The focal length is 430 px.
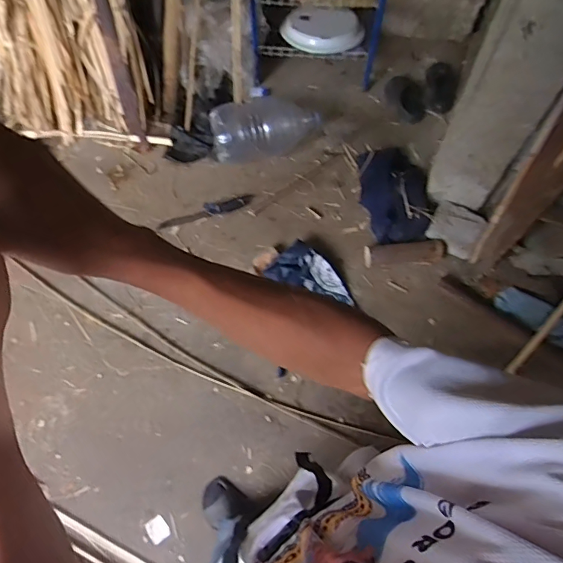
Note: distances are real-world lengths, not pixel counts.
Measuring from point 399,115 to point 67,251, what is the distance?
211.8 centimetres

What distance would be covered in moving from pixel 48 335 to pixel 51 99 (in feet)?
3.472

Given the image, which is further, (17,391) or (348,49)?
(348,49)

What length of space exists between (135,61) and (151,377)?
1.285 meters

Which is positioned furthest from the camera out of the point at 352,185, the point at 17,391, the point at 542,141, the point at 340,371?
the point at 352,185

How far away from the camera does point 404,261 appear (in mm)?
1628

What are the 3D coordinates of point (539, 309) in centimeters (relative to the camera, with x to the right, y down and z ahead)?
(91.6, 9.9, 153.5)

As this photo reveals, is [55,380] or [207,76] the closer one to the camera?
[55,380]

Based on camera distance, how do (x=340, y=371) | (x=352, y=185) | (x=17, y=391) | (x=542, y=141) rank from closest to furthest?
(x=340, y=371), (x=542, y=141), (x=17, y=391), (x=352, y=185)

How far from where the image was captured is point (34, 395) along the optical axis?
1507 mm

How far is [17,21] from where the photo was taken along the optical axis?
1.719 metres

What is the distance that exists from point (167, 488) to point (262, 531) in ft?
3.165

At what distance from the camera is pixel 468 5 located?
6.658ft

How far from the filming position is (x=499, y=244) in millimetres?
1498

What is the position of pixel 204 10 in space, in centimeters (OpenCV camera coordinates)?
(-31.7, -111.7, 178.4)

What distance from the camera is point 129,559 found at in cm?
127.8

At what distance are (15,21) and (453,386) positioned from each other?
214.7cm

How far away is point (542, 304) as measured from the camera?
1526mm

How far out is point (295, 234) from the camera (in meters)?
1.715

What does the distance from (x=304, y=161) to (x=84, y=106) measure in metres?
1.031

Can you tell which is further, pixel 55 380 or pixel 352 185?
pixel 352 185

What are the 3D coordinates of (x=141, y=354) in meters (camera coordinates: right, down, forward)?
(-0.496, 0.260, 1.537)

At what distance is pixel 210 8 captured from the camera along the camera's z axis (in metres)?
1.782
